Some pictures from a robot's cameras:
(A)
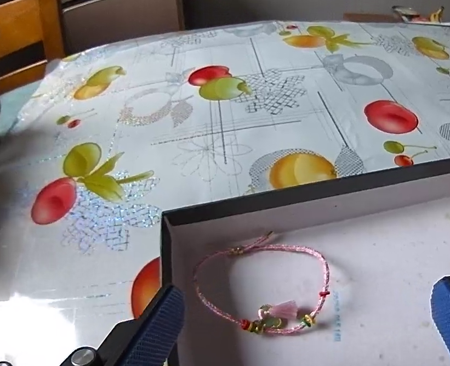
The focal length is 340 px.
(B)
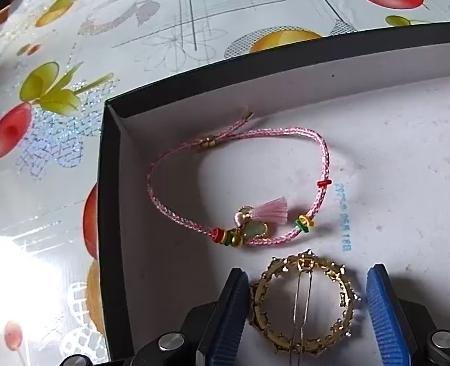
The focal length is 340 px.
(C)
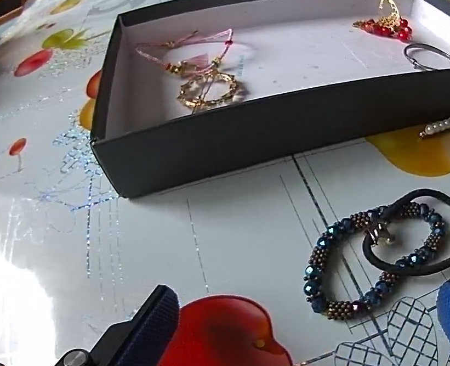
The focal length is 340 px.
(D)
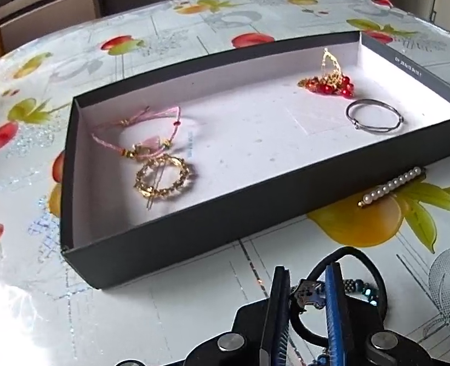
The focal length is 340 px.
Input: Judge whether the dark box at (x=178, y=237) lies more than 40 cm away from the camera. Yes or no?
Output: No.
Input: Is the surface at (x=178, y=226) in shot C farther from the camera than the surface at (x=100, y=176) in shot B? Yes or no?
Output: Yes.
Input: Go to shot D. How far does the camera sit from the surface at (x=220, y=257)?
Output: Roughly 19.0 cm.
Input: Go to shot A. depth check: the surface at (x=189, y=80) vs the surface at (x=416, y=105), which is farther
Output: The surface at (x=189, y=80).
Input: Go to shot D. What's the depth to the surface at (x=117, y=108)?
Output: Roughly 28.9 cm.
